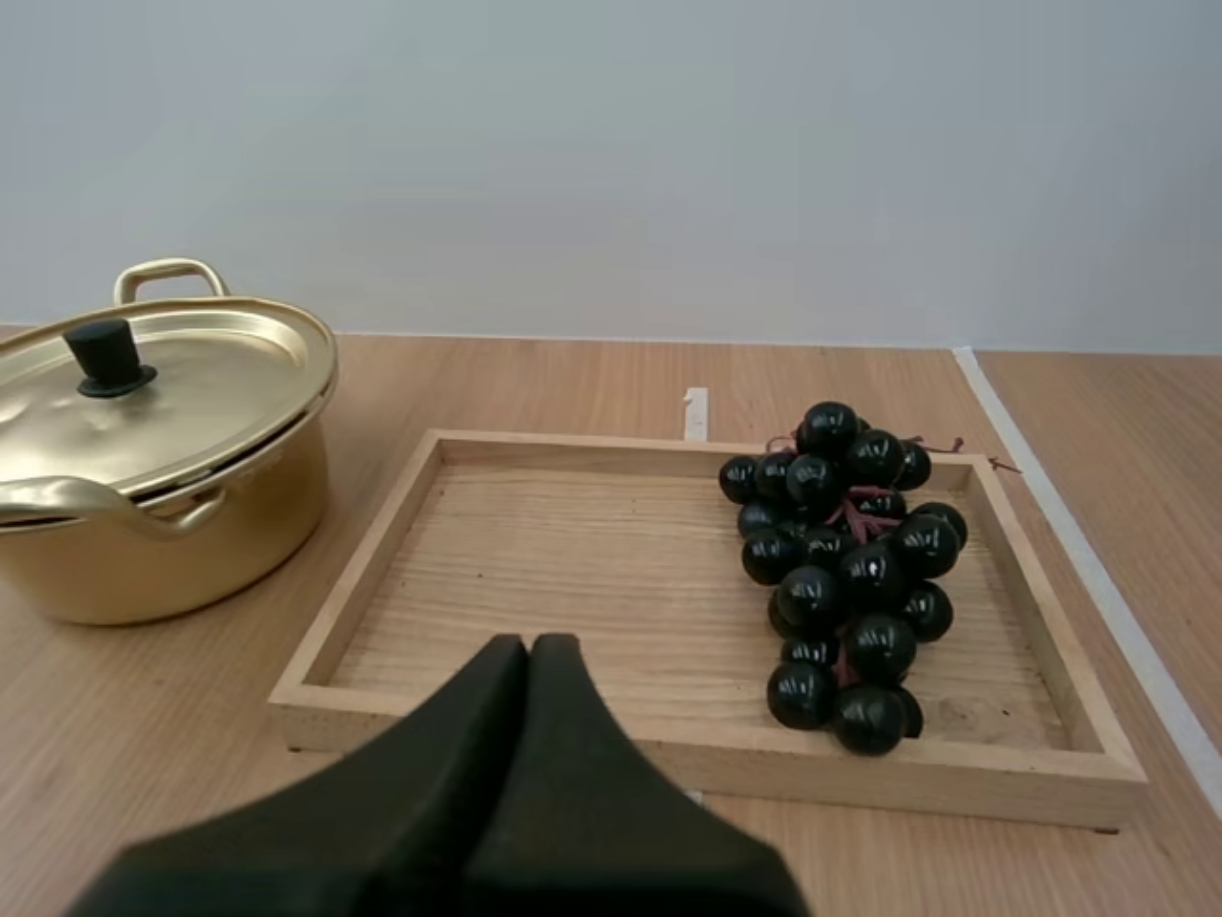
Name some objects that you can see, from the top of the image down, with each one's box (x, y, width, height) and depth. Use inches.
- gold pot: [0, 258, 338, 367]; 10.4 in
- gold pot lid: [0, 260, 336, 237]; 11.4 in
- black grape bunch: [720, 401, 248, 354]; 10.9 in
- wooden tray: [271, 432, 875, 397]; 12.3 in

